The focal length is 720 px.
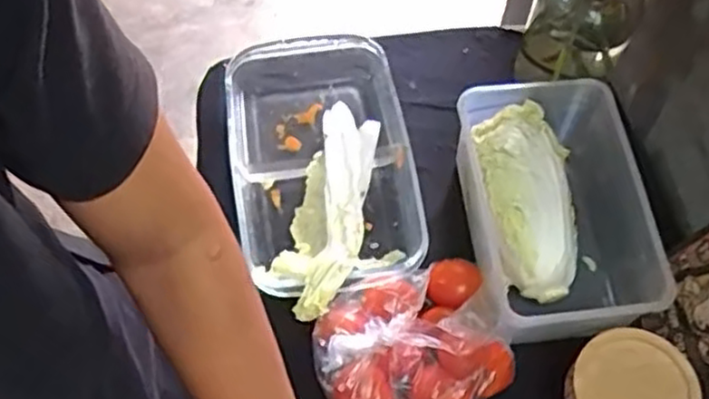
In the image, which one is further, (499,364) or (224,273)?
(499,364)

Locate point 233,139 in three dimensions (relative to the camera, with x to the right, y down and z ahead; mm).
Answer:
(-126, -63, 751)

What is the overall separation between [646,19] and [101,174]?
2.143 ft

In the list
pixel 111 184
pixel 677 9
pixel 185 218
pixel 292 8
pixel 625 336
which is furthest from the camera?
pixel 292 8

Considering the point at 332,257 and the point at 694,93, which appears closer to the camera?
the point at 332,257

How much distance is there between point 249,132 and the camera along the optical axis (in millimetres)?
767

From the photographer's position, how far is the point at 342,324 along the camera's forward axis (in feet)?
2.110

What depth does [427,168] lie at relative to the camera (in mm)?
776

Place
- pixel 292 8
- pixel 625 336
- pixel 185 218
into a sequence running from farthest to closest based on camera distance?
pixel 292 8 → pixel 625 336 → pixel 185 218

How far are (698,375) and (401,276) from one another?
10.42 inches

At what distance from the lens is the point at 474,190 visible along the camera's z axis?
2.265ft

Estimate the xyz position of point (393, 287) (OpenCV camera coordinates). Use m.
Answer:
(0.036, 0.081, 0.666)

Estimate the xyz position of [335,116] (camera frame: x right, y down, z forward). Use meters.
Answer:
(-0.020, -0.086, 0.747)

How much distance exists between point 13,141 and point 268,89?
509 millimetres

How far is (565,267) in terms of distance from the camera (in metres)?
0.671

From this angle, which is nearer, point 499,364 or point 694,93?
point 499,364

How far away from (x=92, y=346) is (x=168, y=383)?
0.506 feet

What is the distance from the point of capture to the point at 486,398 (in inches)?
25.17

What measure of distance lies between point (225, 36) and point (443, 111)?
3.644ft

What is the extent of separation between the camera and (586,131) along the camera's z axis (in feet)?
2.442

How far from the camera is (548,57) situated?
30.86 inches

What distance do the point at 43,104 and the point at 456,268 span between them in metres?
0.458

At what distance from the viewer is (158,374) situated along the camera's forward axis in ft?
1.670
